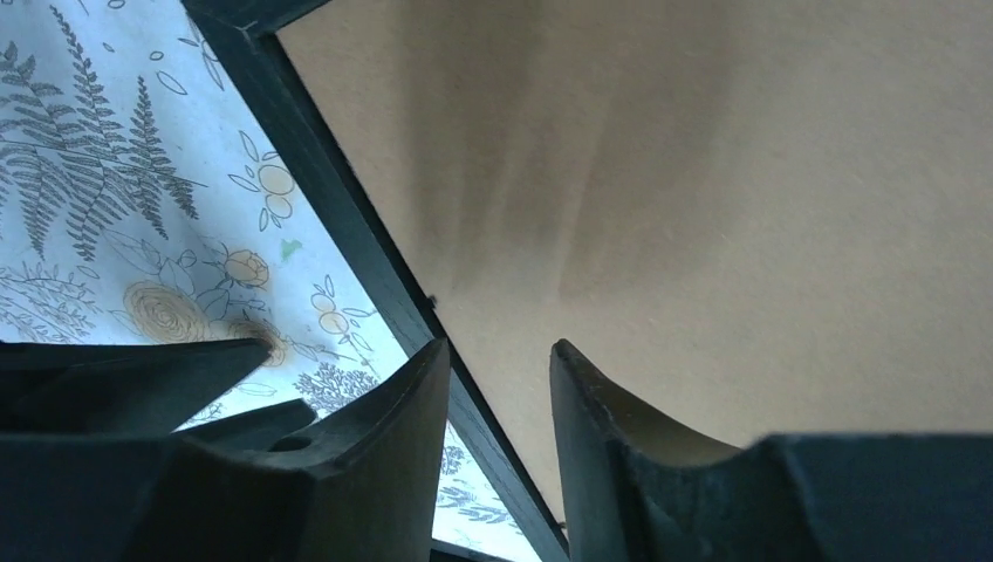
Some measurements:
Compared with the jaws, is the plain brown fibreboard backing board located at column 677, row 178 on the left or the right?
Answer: Right
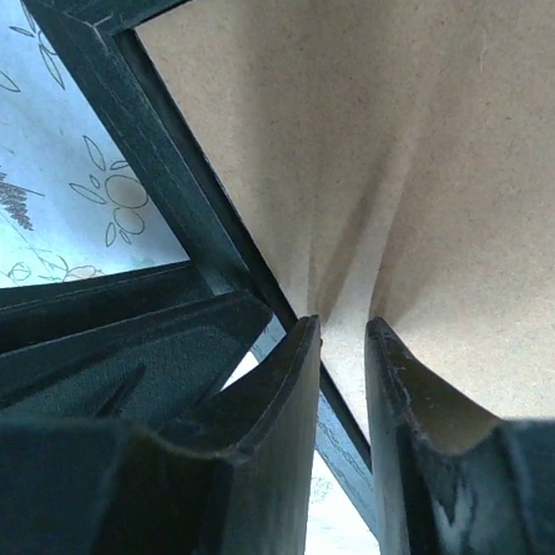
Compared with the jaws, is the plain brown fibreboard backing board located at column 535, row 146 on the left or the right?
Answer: Right
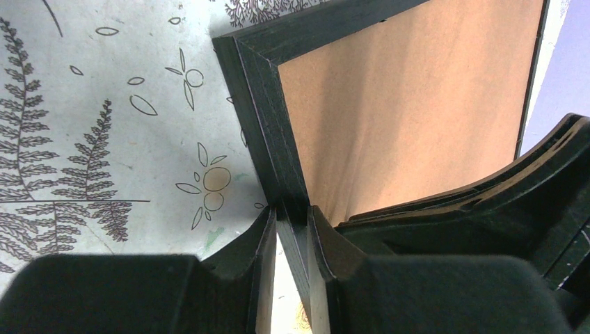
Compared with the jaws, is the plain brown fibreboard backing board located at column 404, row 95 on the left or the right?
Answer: Right
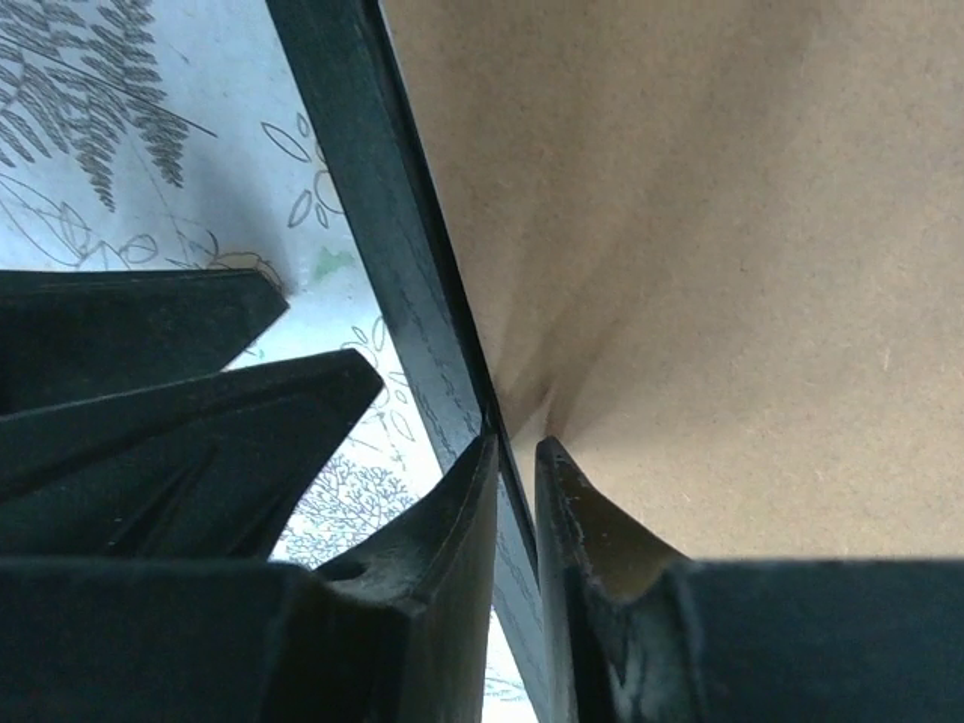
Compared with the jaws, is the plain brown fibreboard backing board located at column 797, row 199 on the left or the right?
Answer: Right
